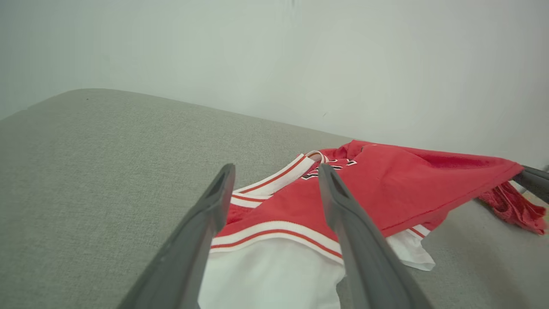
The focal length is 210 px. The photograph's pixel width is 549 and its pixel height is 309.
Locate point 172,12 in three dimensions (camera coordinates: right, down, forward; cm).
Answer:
(-21.4, -31.6, 42.2)

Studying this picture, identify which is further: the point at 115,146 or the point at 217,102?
the point at 217,102

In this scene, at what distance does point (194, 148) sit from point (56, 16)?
457 mm

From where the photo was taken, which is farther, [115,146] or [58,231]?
[115,146]

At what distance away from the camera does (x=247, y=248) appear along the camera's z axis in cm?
18.1

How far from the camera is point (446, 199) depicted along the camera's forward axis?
0.222 meters

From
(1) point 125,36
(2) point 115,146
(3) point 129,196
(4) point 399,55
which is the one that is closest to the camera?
(3) point 129,196

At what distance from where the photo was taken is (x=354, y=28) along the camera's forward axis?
0.483m

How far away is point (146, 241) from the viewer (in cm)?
17.3

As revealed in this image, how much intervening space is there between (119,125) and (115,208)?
0.503 feet

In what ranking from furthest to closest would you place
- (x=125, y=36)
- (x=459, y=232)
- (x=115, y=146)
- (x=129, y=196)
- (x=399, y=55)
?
1. (x=399, y=55)
2. (x=125, y=36)
3. (x=459, y=232)
4. (x=115, y=146)
5. (x=129, y=196)

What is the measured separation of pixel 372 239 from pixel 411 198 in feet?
0.669

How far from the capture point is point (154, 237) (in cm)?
17.8

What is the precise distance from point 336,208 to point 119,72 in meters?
0.597

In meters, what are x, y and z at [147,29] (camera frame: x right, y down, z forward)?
(-0.274, -0.287, 0.432)

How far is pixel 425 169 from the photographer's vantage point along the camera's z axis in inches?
10.03

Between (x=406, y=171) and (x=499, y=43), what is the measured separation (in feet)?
2.141

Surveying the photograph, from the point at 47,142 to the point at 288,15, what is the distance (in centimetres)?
48.3

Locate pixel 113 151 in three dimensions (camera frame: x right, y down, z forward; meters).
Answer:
(-0.192, -0.013, 0.242)

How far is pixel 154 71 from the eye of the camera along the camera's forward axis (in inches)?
18.92

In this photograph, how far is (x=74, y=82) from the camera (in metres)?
0.466

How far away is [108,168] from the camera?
221 millimetres
